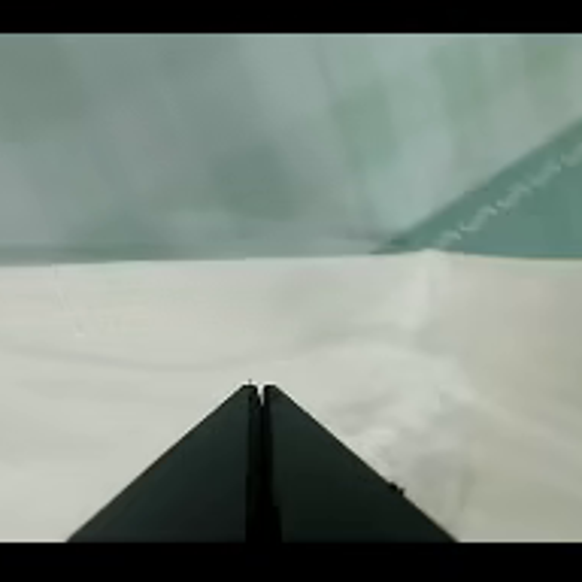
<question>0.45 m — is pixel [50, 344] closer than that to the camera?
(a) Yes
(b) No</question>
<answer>a</answer>
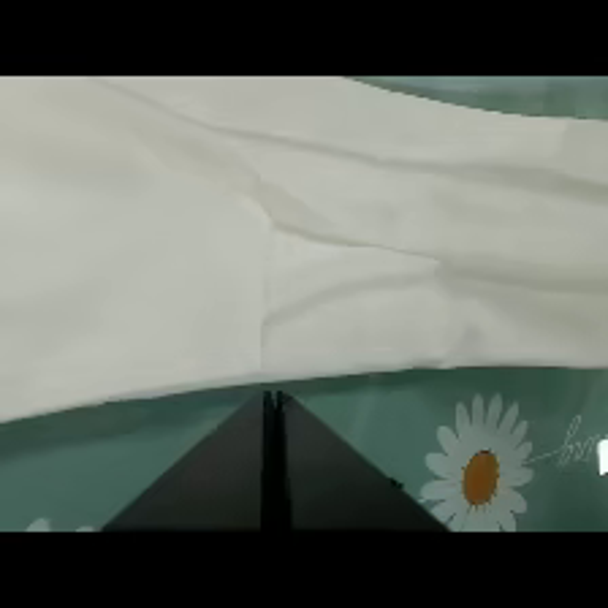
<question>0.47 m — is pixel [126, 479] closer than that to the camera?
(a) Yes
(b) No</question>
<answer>a</answer>
